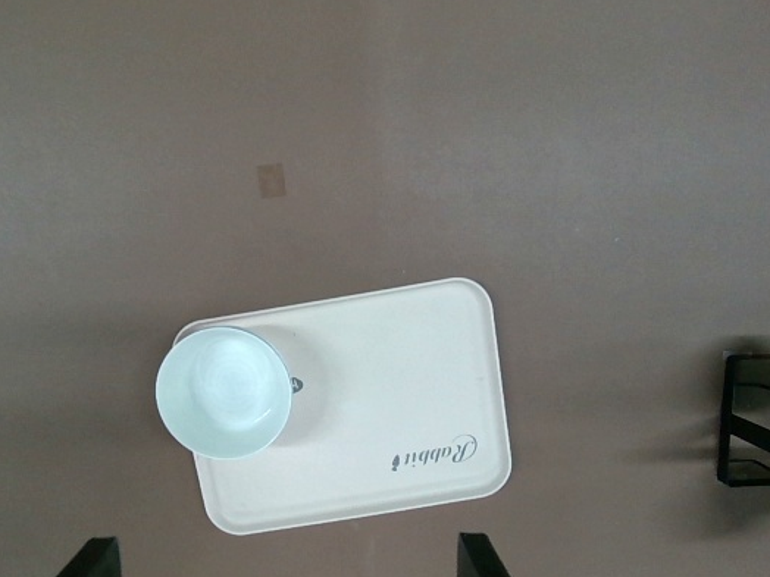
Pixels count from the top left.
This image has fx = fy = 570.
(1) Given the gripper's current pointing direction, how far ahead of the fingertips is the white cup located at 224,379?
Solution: 37.0 centimeters
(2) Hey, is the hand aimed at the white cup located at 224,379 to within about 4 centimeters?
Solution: no
